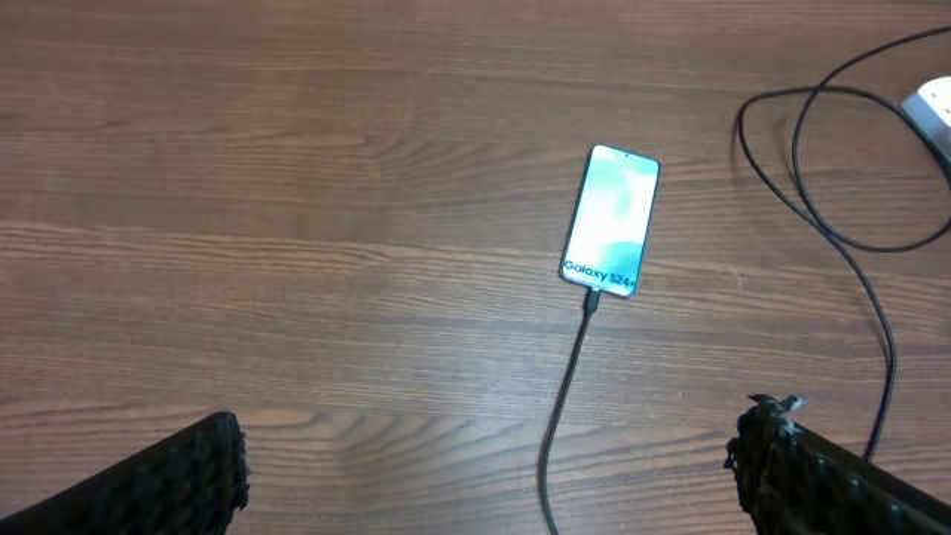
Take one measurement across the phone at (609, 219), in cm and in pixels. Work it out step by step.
Physical span ≈ 7.4 cm
Edge pixels: (576, 210), (646, 229)
Span in the image = sqrt((646 - 576)^2 + (229 - 210)^2) = 73 px
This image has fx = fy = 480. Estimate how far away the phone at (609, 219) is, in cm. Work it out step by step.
Distance = focal length * physical span / span in the image = 480 * 7.4 / 73 = 48.7 cm
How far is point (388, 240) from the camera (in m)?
0.48
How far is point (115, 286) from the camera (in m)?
0.45
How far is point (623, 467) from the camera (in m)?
0.42
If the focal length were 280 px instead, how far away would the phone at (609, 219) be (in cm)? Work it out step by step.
Distance = focal length * physical span / span in the image = 280 * 7.4 / 73 = 28.4 cm
